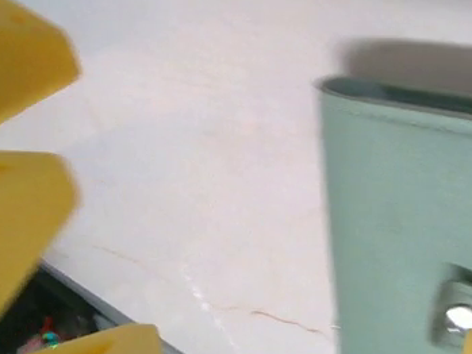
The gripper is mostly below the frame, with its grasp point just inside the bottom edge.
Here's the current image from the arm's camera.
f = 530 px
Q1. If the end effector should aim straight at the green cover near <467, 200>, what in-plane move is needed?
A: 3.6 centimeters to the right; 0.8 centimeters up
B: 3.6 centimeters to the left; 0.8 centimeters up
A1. A

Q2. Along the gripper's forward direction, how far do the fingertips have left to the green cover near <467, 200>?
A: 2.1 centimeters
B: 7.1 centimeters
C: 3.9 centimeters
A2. C

